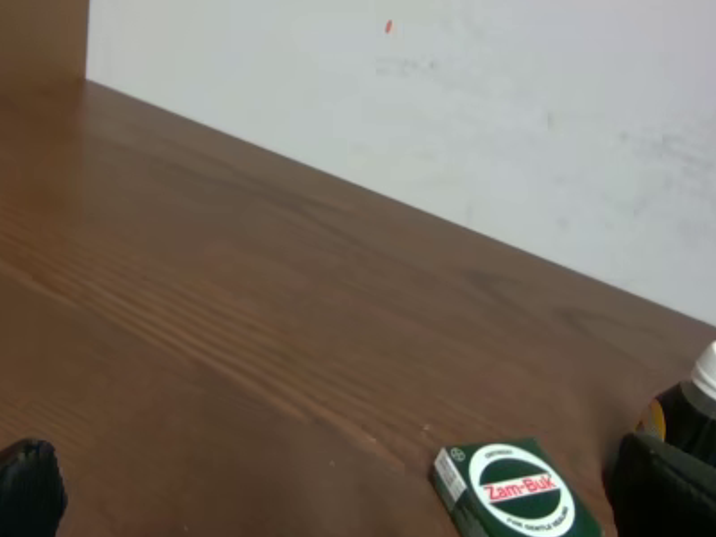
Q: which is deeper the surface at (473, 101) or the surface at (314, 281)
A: the surface at (473, 101)
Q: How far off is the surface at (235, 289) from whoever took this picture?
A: 42.3 cm
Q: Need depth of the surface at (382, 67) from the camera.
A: 58.5 cm
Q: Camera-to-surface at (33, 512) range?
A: 8.4 cm
